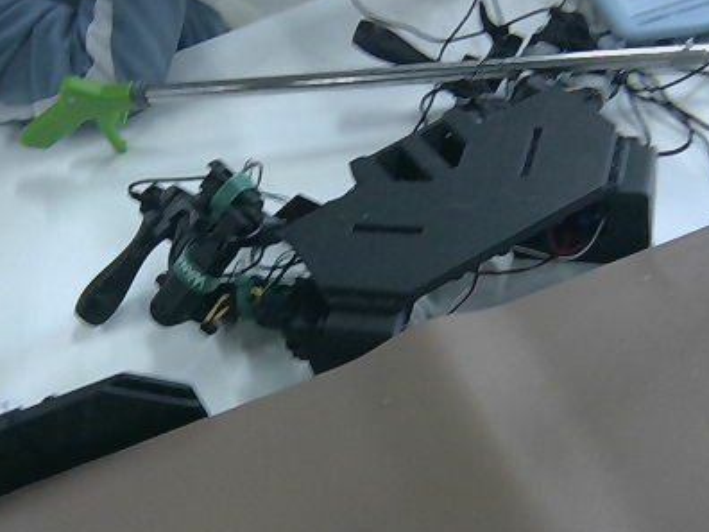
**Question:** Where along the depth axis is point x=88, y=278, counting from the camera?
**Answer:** 0.837 metres.

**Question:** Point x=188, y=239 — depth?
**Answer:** 0.683 metres.

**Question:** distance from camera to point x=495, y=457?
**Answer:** 0.466 metres.

